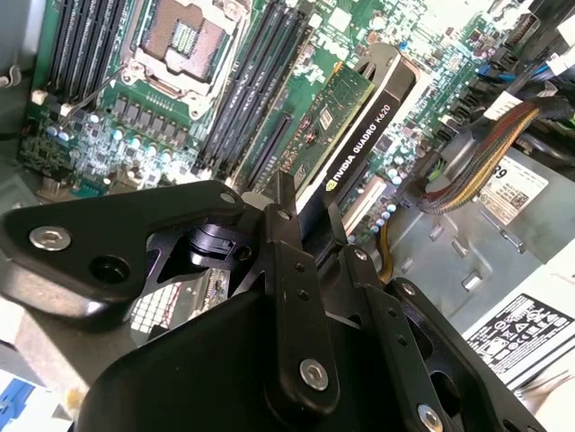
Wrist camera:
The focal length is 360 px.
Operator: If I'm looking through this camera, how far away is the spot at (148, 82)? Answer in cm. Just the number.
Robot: 27.4
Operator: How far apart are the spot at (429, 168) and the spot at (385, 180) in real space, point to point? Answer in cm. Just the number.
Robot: 4.1
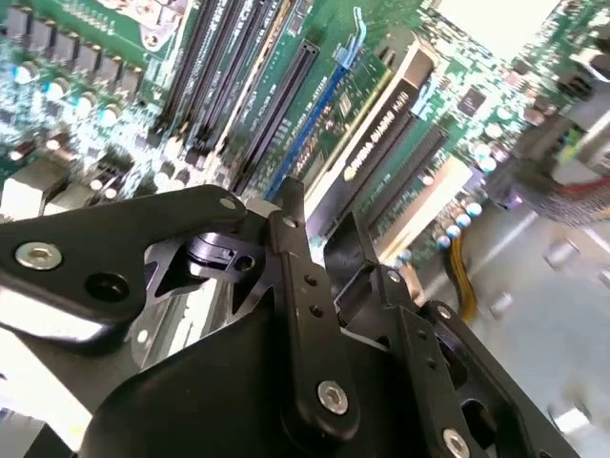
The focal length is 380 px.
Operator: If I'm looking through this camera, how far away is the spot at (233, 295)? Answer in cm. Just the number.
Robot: 11.3
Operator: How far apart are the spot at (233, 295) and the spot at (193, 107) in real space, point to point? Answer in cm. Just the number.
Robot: 12.3
